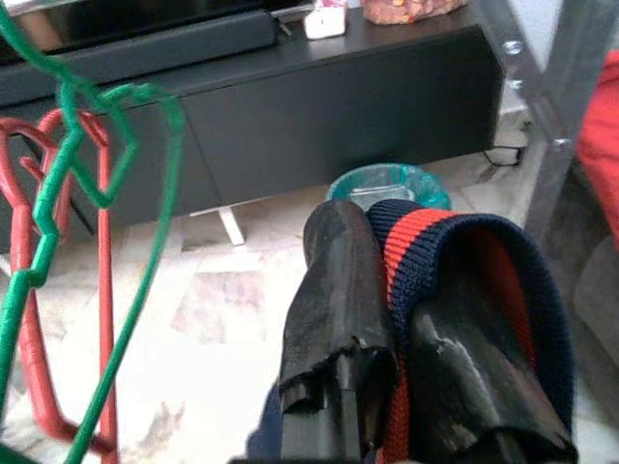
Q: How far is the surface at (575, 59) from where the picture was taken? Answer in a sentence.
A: The distance from the camera to the surface at (575, 59) is 22.3 cm.
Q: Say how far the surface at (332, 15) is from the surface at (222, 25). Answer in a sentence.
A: The 3D distance between the surface at (332, 15) and the surface at (222, 25) comes to 25.8 cm.
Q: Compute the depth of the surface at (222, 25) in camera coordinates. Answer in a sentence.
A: The camera is separated from the surface at (222, 25) by 91.6 cm.
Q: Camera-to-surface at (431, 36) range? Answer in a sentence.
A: Looking through the camera, the surface at (431, 36) is about 83.5 cm away.
